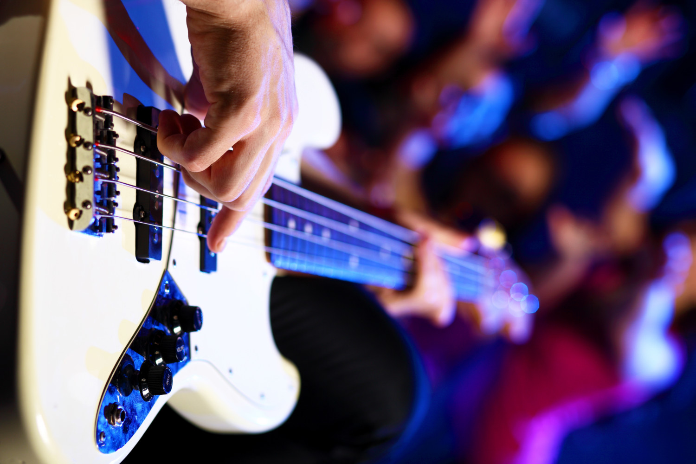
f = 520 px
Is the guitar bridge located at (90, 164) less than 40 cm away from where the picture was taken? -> yes
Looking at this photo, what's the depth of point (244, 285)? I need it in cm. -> about 43.9 cm
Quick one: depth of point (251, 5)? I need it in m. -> about 0.285 m
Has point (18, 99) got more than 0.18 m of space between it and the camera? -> yes
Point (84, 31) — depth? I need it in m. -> about 0.300 m
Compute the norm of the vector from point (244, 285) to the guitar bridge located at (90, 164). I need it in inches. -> about 6.9 in
